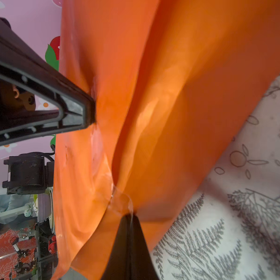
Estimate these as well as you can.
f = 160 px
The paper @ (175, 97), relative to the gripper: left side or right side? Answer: For the paper @ (175, 97), it's right.
